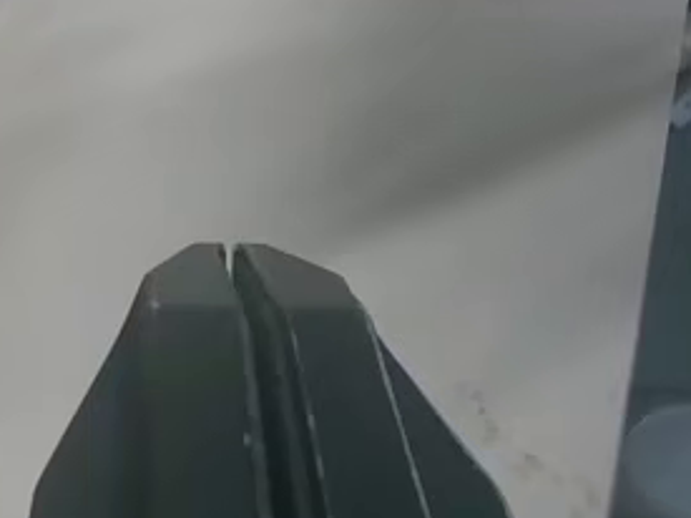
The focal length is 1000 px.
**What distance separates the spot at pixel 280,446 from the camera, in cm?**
6.7

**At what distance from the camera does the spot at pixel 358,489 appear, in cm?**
6.5

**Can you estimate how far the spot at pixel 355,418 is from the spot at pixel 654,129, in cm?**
26.2

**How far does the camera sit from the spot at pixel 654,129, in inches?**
12.2

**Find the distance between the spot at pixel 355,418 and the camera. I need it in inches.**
2.7

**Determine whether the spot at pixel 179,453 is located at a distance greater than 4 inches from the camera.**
Nope.

